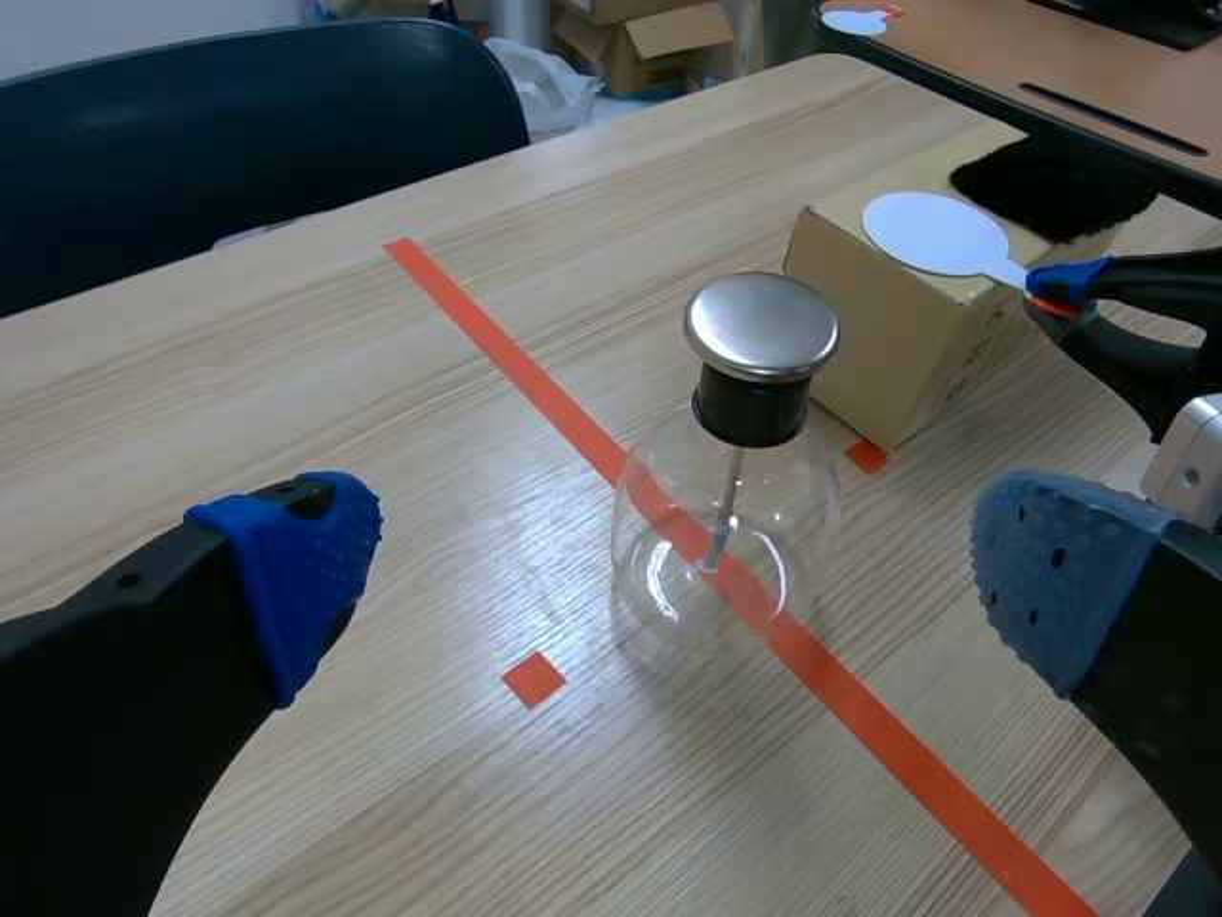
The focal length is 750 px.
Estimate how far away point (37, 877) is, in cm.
6.3
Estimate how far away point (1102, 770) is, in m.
0.300
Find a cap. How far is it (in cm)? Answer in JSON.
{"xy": [757, 325], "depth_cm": 23.5}
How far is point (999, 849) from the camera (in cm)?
28.0
